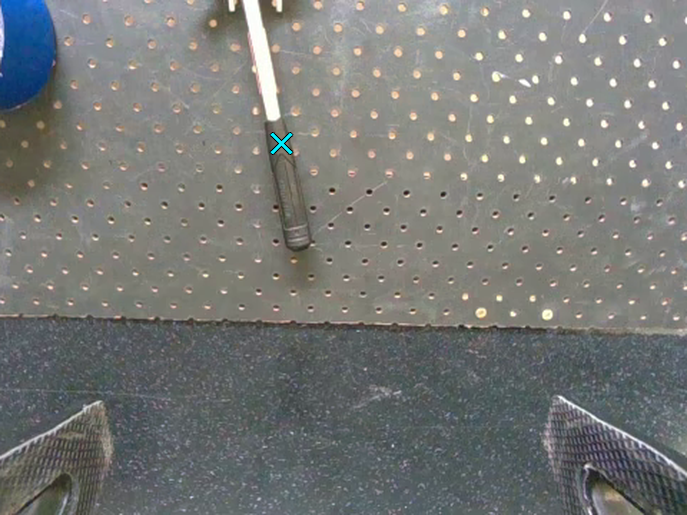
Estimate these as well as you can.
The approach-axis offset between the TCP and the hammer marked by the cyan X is 9.2 inches.
